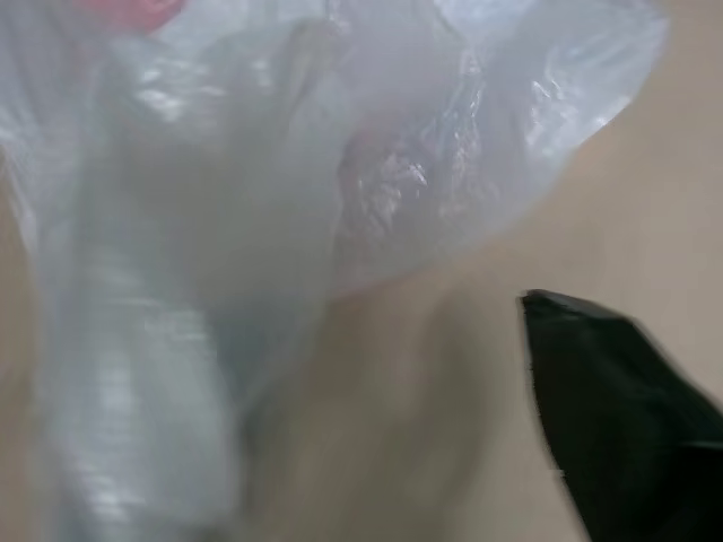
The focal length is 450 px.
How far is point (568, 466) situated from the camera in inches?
2.90

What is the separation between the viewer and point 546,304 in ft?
0.295

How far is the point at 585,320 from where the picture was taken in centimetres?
7.5

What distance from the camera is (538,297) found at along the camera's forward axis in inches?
3.78

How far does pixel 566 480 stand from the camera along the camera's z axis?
74 mm

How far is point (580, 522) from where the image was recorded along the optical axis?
0.231ft

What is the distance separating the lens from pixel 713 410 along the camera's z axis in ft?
0.192

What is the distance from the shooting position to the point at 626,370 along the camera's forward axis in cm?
6.4

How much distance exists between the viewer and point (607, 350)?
6.7 cm
